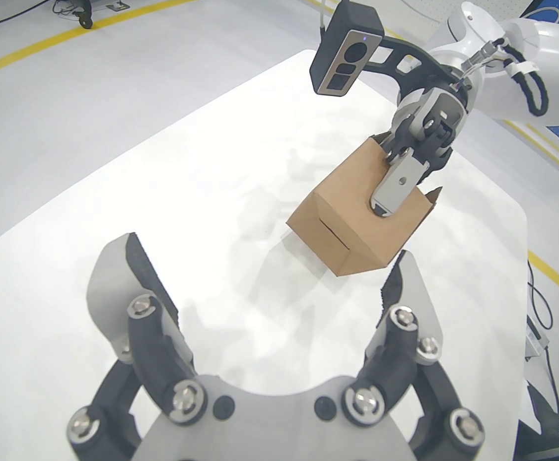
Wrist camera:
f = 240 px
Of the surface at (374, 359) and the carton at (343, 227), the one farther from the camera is the carton at (343, 227).
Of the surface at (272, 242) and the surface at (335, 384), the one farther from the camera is the surface at (272, 242).
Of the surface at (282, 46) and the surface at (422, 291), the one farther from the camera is the surface at (282, 46).
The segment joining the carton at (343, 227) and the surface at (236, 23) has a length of 224.7 centimetres.
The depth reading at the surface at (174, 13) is 164.6 centimetres.
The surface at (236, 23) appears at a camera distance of 177.2 centimetres.
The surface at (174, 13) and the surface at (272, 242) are 220.4 centimetres apart.
